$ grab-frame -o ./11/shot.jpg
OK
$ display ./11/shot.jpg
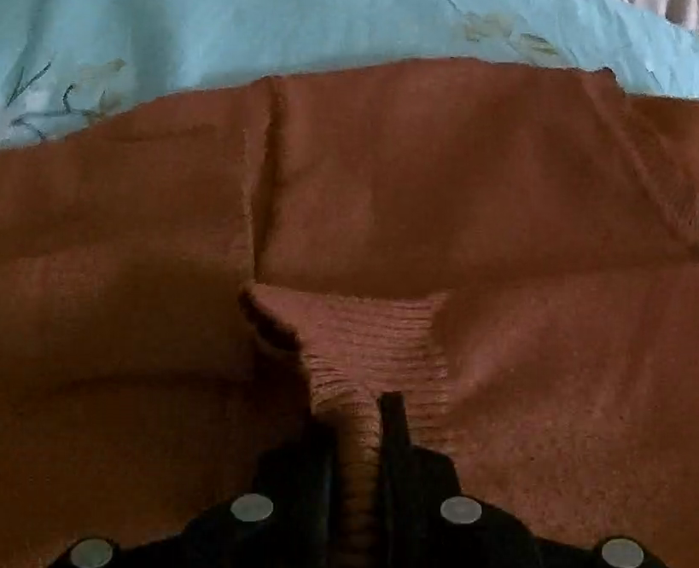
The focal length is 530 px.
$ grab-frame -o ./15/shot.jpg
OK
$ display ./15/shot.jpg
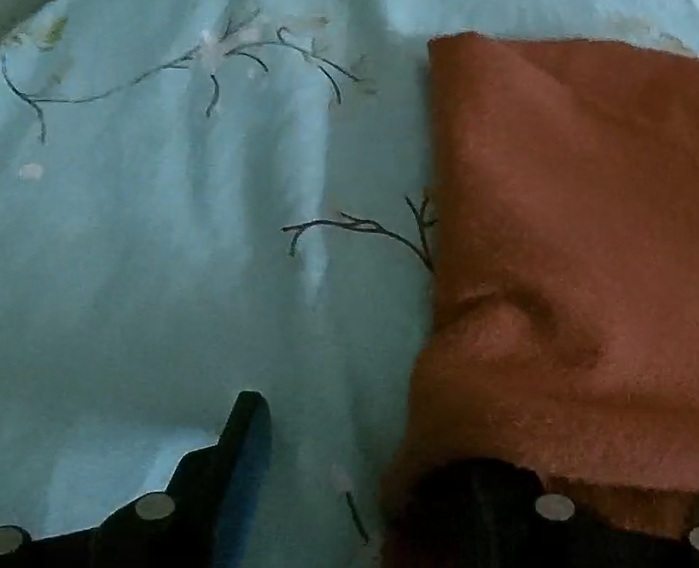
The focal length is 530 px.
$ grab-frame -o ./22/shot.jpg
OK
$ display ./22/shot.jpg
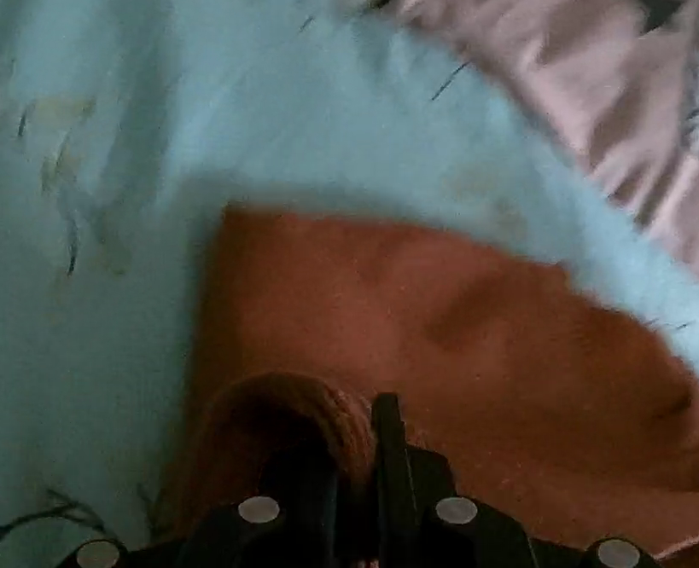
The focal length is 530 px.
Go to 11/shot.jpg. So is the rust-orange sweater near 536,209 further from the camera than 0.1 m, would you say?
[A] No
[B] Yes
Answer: [B]
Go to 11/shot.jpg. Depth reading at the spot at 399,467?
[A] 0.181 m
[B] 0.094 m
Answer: [B]
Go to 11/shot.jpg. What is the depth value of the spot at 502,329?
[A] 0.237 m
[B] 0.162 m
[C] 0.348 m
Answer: [B]
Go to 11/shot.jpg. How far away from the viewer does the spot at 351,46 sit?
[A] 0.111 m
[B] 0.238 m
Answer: [B]
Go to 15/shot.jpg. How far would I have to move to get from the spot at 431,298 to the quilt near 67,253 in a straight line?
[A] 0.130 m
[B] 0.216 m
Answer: [A]
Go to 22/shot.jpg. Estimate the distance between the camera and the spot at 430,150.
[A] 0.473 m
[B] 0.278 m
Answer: [B]
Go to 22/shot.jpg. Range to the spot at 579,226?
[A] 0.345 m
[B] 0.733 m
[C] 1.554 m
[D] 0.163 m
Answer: [A]
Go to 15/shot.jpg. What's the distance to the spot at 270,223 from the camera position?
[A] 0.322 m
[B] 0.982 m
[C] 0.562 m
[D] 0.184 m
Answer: [D]
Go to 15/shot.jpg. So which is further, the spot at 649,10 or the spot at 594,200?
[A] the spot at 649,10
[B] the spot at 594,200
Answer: [A]
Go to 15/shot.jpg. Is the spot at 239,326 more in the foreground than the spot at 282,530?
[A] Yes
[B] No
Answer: [B]
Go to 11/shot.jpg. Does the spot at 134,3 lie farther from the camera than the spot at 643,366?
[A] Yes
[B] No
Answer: [A]
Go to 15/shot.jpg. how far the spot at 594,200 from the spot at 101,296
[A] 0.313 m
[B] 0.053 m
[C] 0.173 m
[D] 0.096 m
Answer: [C]
